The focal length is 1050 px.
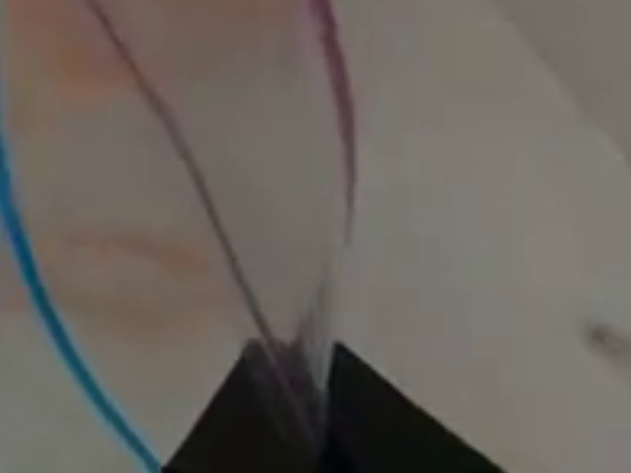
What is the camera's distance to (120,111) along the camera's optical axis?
0.288 metres

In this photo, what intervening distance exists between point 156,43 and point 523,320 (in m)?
0.131

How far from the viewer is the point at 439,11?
0.283m

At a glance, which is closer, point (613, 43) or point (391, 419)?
point (391, 419)

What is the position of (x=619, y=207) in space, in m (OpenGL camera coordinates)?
(0.084, 0.008, -0.300)

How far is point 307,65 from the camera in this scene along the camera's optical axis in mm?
286

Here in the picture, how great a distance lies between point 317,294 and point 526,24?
0.311ft

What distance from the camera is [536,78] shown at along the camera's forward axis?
289mm

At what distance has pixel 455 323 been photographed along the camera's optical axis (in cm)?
30.8

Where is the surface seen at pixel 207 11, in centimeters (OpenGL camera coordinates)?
(-3.0, 6.1, -28.1)

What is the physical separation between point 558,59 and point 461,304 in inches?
2.91

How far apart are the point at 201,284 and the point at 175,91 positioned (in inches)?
2.23

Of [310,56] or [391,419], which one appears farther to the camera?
[310,56]

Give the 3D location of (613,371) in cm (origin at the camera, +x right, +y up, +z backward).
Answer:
(8.6, -3.9, -31.4)

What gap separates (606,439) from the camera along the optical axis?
1.049ft

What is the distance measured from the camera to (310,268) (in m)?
0.302

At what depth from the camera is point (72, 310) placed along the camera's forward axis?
0.995 ft

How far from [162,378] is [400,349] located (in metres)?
0.071

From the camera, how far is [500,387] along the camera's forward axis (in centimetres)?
31.4

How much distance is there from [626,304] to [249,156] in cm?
11.6

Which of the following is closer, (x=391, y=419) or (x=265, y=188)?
(x=391, y=419)
